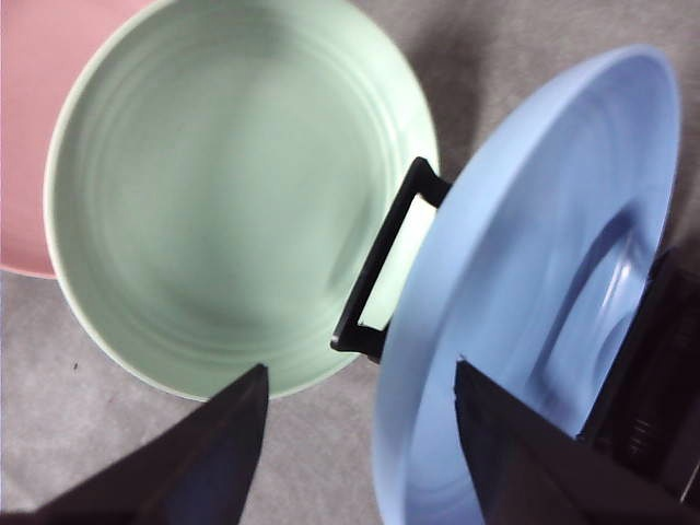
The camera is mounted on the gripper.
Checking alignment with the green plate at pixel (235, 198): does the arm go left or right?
The green plate at pixel (235, 198)? left.
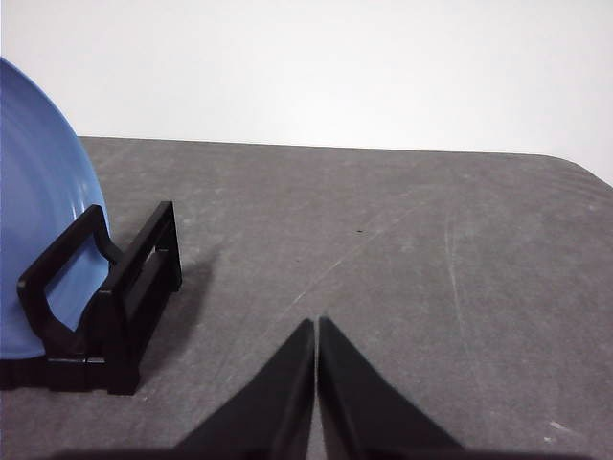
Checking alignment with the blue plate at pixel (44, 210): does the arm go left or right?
The blue plate at pixel (44, 210)? left.
